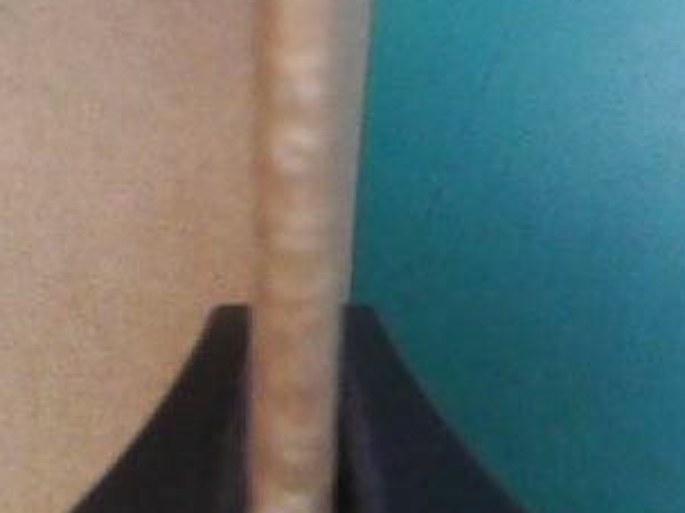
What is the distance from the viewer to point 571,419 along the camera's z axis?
0.356 m

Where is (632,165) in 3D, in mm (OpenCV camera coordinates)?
(91, -29, 357)

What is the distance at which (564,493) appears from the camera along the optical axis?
35.5 cm

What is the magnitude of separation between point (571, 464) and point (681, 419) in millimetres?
36

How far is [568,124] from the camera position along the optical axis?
366mm

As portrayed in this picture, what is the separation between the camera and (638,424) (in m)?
0.348

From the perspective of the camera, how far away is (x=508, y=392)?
0.364m

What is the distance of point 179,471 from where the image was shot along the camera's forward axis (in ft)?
0.287

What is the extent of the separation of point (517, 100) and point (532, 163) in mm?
22

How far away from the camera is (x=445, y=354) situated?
37.4 cm

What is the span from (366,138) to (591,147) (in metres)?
0.078

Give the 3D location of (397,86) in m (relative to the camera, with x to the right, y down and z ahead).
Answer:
(0.020, -0.060, 0.390)

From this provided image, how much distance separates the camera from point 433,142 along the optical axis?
0.383 meters

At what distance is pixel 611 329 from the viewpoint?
354 mm

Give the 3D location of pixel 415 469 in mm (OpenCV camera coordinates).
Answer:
(6, 16, 90)

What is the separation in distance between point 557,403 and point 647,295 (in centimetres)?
4.3

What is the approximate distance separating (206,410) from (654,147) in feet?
0.931
